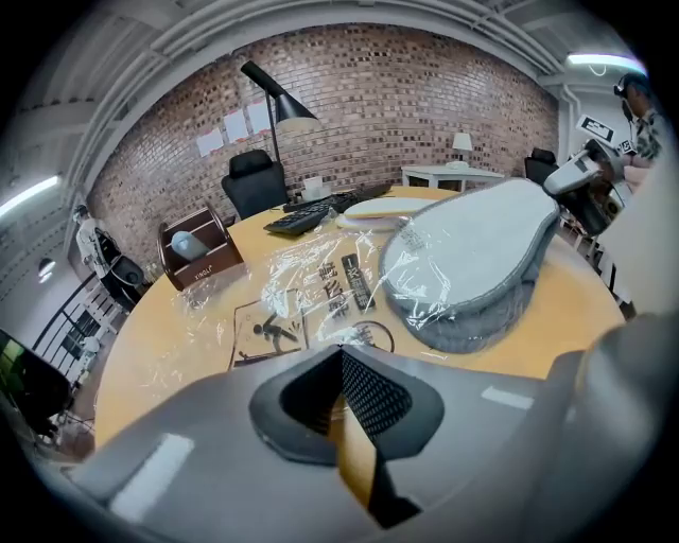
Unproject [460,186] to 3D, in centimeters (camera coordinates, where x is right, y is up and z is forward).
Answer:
(142.7, 97.0, 148.1)

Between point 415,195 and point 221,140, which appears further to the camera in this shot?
point 221,140

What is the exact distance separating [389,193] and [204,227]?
526 millimetres

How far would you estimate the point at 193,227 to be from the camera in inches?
8.58

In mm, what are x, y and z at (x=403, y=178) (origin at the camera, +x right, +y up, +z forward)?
(672, 937, 1466)

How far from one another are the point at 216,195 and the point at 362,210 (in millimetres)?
1941

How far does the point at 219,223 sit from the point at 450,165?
5.403 ft

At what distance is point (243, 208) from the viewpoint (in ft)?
3.630

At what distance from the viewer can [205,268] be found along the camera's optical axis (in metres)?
0.185

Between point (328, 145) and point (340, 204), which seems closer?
point (340, 204)

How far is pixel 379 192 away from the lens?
0.473 metres

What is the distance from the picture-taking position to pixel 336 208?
1.131 ft

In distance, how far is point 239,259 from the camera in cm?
21.8

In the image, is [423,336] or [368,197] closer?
[423,336]

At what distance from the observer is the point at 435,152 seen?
4.364 feet

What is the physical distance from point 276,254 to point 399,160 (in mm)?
1722

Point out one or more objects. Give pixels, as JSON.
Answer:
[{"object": "film", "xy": [309, 281]}]

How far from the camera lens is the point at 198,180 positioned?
1.294 meters
